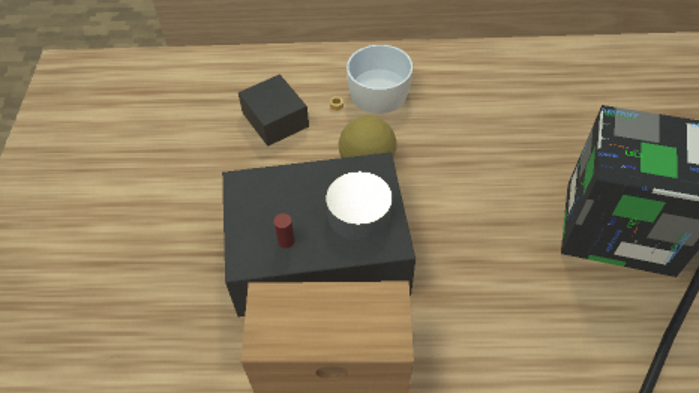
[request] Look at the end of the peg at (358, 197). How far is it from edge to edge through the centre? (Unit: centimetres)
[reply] 3.7 cm
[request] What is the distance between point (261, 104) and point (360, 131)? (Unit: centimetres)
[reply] 8.5 cm
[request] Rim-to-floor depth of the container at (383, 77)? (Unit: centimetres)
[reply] 2.1 cm
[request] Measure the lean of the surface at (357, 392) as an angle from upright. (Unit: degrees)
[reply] 0 deg
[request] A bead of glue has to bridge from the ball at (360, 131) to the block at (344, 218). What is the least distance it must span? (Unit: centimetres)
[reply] 0.8 cm
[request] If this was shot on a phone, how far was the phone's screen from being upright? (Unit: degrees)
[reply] 52 deg
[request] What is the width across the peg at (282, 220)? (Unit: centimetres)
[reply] 1.0 cm
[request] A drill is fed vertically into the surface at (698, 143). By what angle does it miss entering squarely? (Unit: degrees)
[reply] 0 deg
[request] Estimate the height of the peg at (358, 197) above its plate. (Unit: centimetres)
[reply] 1.7 cm
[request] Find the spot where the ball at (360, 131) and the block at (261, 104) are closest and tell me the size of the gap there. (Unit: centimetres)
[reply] 3.7 cm
